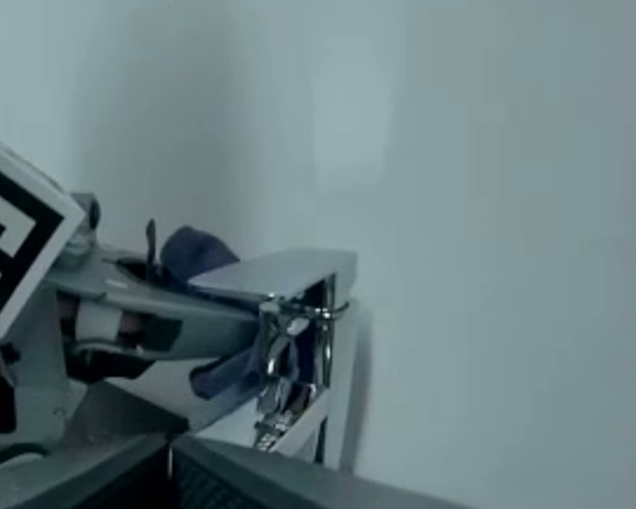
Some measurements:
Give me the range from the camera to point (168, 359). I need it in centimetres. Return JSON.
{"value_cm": 16.1}
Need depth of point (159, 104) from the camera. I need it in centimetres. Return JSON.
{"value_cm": 27.7}
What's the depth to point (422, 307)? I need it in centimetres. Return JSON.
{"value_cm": 24.0}
